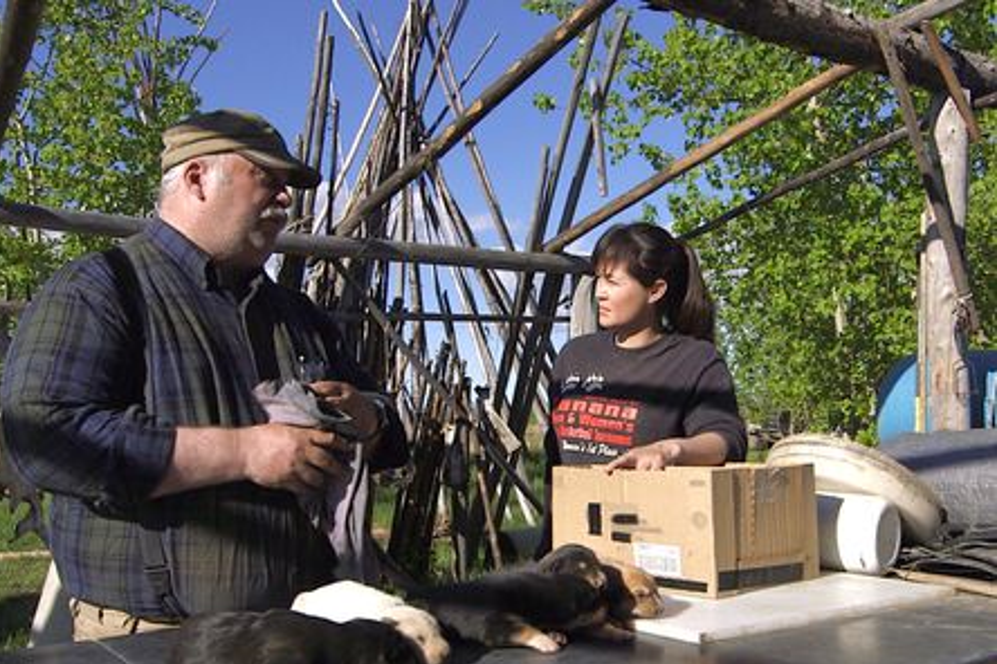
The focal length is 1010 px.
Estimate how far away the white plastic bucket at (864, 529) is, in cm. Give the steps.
Edges: (818, 534), (902, 534)
Real size ≈ 20.8 cm
Apparent size = 902 - 818 = 84 px
Depth = focal length * real size / apparent size = 1010 * 20.8 / 84 = 250.1 cm
